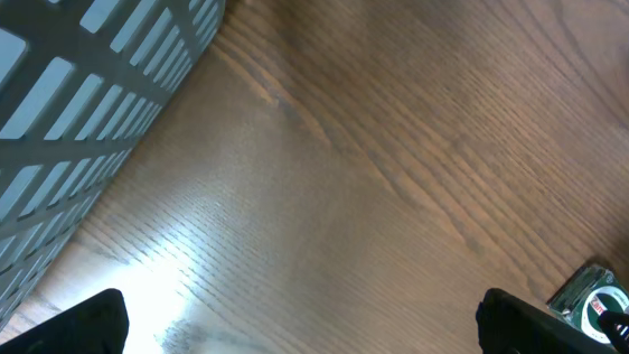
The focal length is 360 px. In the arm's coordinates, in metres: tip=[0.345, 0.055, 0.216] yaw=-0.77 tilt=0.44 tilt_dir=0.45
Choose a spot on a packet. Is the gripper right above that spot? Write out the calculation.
Packet: at (593, 303)
Where the gripper would land: (256, 209)
Gap right in the picture ≈ 0.327 m
Gap up in the picture ≈ -0.091 m
Picture right, in the arm's axes = (cos(yaw), sin(yaw)) = (cos(-0.77), sin(-0.77)) = (0.718, -0.696)
Picture up, in the arm's axes = (-sin(yaw), cos(yaw)) = (0.696, 0.718)
Move = gap right × picture right + gap up × picture up = 0.327 × (0.718, -0.696) + (-0.091) × (0.696, 0.718) = (0.171, -0.293) m
Goal = tip + move = (0.345, 0.055) + (0.171, -0.293) = (0.516, -0.238) m
Distance to move = √(0.171² + (-0.293)²) = 0.339 m
Lined up (within 0.02 m)? 0.339 ≥ 0.02, so no
